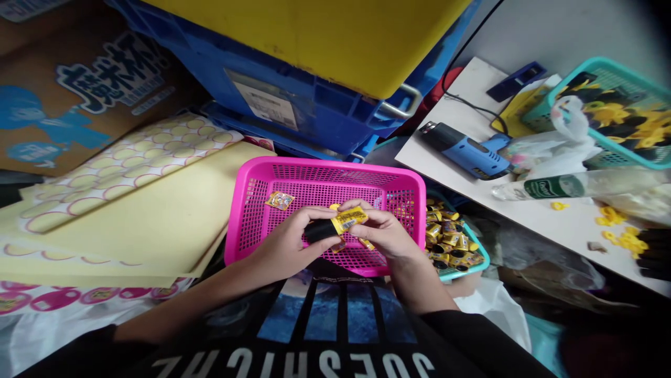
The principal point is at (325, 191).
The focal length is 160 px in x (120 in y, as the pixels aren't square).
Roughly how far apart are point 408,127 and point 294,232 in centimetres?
73.7

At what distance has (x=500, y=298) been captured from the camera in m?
0.574

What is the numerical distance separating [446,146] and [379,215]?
0.358 metres

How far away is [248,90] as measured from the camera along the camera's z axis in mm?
277

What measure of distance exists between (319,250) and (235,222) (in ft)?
0.526

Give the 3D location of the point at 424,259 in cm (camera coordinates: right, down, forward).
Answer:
(13.5, 12.4, 22.5)

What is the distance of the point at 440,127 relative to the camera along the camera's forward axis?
0.400 metres

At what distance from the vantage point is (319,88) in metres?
0.189

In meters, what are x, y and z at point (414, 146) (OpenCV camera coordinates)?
(0.239, -0.159, 0.443)

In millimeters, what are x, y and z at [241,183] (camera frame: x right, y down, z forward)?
(-139, -16, 271)

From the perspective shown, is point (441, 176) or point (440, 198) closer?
point (441, 176)

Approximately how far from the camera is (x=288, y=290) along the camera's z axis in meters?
0.171

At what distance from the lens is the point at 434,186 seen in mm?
608

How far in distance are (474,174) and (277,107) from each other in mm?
516

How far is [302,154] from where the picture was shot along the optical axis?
0.409 m

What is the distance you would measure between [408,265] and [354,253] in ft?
0.468

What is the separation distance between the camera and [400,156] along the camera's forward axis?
433 millimetres

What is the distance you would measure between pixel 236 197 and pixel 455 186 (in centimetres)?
52.8

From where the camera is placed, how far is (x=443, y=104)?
0.495 m
